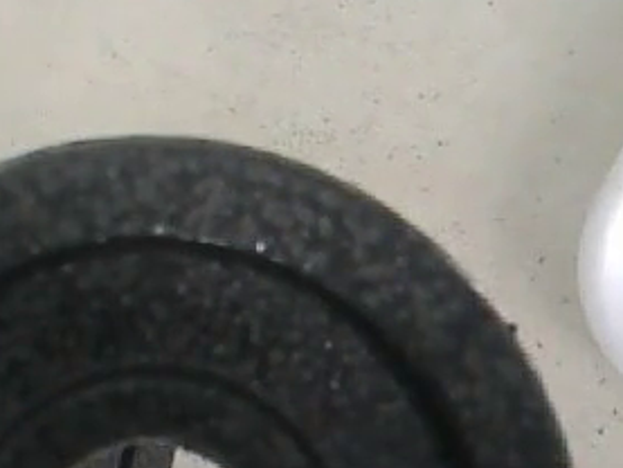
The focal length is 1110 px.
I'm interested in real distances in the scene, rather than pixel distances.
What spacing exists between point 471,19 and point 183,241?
0.663 feet

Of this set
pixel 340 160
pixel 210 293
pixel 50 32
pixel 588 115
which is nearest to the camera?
pixel 210 293

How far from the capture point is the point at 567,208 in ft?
0.905

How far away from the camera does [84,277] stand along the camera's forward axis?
4.28 inches

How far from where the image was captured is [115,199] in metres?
0.108

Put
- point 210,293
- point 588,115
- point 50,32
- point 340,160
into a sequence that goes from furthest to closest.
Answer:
point 50,32 > point 340,160 > point 588,115 > point 210,293

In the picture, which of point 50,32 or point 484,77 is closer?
point 484,77

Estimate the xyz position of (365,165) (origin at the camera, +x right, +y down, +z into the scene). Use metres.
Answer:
(0.015, -0.019, 0.316)

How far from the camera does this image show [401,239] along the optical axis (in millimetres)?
112

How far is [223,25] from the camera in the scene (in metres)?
0.359

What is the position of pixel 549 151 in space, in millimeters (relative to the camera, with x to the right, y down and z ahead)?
(57, -20, 280)

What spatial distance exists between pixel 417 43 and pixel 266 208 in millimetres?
205

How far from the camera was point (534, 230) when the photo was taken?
0.281 metres

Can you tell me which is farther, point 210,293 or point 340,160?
point 340,160

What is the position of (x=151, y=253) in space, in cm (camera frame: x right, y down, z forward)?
(-1.6, 0.2, 10.9)

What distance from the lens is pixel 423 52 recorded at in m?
0.306

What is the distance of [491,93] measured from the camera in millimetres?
292

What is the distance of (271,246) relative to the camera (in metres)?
0.110

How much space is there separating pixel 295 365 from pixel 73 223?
0.026 metres

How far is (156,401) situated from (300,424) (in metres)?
0.014

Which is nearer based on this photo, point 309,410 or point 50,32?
point 309,410

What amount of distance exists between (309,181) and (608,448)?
0.176 metres

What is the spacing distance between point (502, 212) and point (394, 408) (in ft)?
0.594
